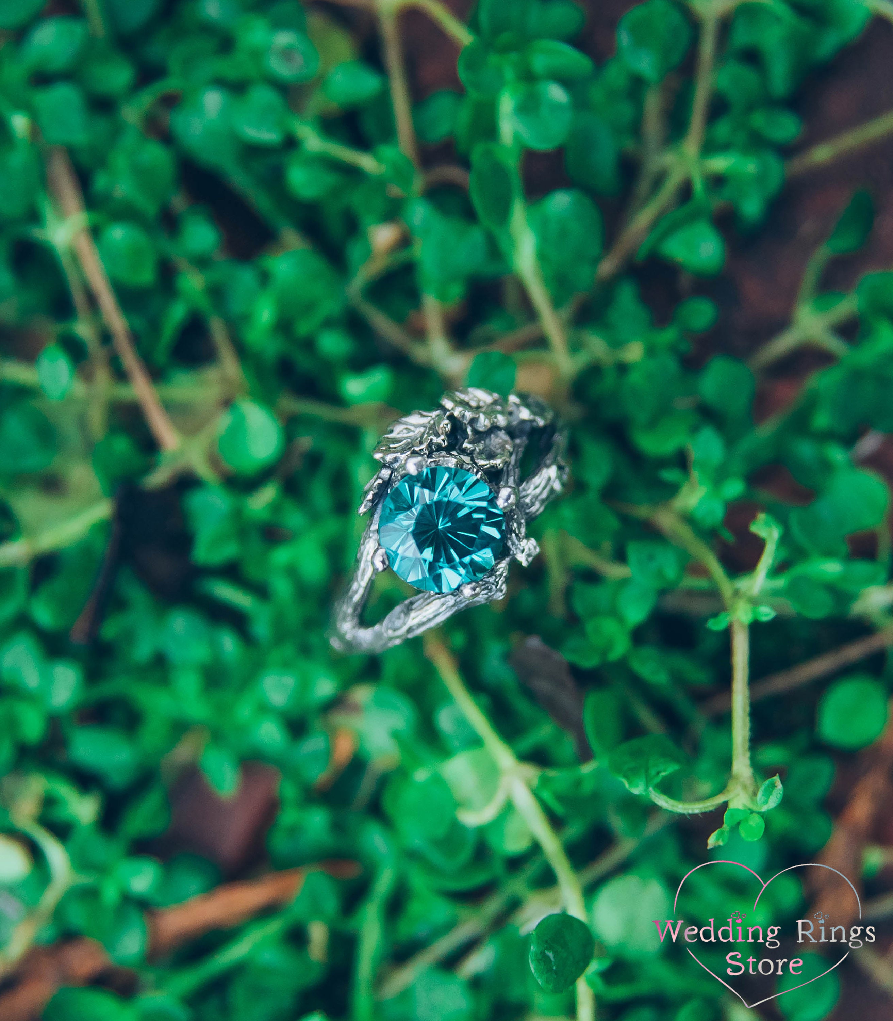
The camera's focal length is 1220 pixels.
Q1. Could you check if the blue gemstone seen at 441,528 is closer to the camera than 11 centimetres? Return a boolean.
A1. True

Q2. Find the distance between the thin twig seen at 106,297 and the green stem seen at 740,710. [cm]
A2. 5.3

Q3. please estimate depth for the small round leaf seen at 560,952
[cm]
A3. 6.9

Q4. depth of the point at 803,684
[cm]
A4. 9.0

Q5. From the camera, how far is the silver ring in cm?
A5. 6.5

